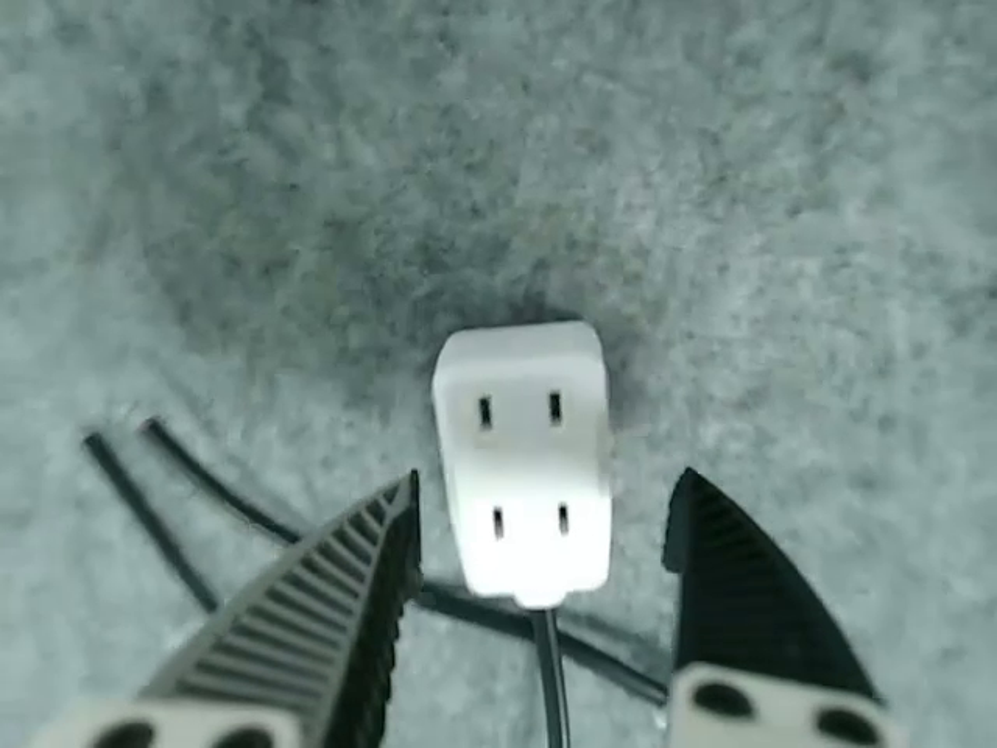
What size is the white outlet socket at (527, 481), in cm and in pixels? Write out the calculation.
Physical size ≈ 5.5 cm
Endpoints: (514, 326), (538, 607)
Size in pixels = sqrt((538 - 514)^2 + (607 - 326)^2) = 282 px
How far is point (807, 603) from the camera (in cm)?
9.1
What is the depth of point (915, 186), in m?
0.12
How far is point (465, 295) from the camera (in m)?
0.13
